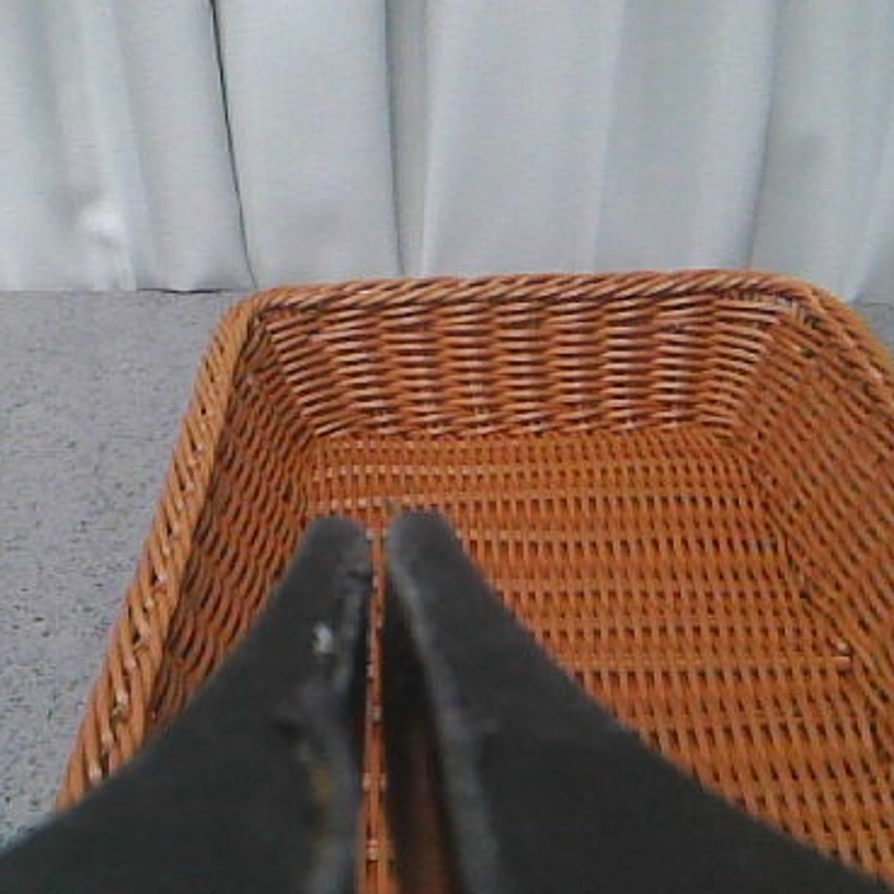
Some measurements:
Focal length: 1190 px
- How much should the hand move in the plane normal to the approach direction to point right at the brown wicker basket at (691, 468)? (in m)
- Move the gripper 0.129m to the right and 0.143m down.
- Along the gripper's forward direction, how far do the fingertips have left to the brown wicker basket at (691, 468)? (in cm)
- 31.1cm.
